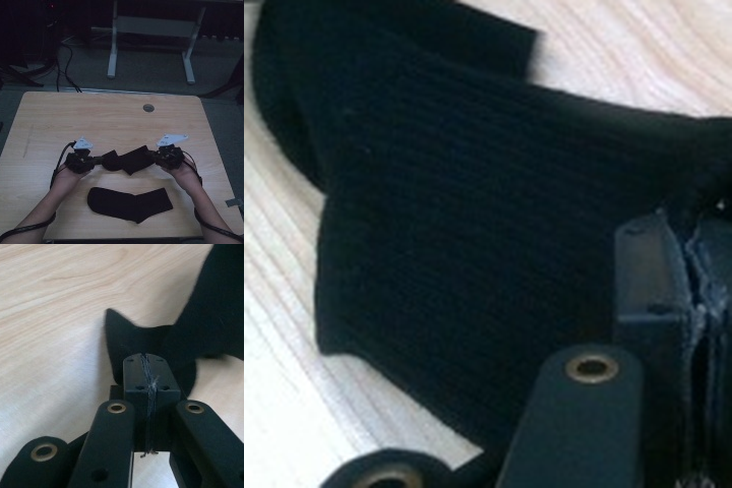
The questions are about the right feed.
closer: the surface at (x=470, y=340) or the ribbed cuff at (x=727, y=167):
the ribbed cuff at (x=727, y=167)
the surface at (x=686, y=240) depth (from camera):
10 centimeters
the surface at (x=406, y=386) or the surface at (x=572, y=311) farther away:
the surface at (x=406, y=386)
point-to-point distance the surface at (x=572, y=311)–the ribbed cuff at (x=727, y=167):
4 centimeters
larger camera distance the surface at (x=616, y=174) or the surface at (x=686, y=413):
the surface at (x=616, y=174)
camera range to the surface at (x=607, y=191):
13 centimeters
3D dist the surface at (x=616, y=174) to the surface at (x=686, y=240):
4 centimeters
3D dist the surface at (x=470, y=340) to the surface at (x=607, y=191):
4 centimeters
